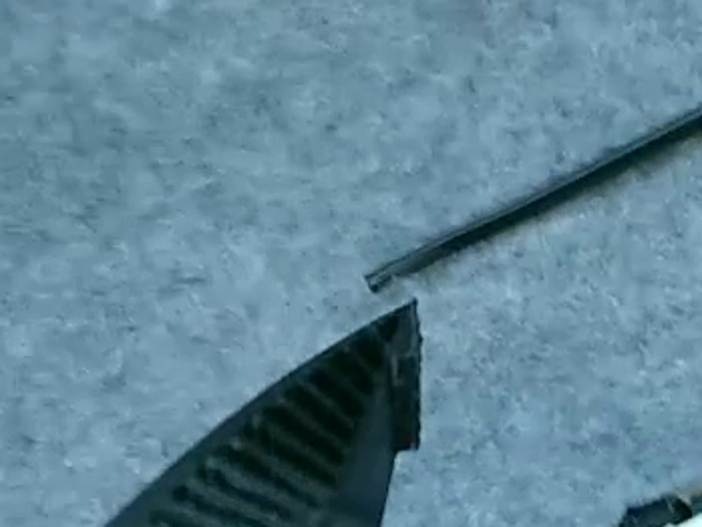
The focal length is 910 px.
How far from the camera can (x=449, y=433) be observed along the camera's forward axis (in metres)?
0.221

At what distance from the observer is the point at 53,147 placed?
224mm

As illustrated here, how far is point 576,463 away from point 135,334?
11.2cm

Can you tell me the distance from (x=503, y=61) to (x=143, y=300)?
10.5cm

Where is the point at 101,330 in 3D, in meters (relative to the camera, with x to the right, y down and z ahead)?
(-0.061, 0.016, 0.236)

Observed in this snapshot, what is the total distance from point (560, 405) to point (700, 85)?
0.081 metres

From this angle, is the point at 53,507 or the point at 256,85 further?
the point at 53,507

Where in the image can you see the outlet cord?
(648, 139)

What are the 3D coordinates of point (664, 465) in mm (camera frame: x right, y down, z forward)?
(74, 48, 211)

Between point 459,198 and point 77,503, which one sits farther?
point 77,503

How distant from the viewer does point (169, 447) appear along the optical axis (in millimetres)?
241

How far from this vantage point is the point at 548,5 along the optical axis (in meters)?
0.185

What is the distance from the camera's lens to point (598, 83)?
0.187 m

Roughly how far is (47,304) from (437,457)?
103mm

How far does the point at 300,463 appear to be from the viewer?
10.1 centimetres

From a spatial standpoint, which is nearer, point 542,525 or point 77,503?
point 542,525

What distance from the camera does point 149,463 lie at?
245 millimetres

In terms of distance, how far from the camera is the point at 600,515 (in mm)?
219
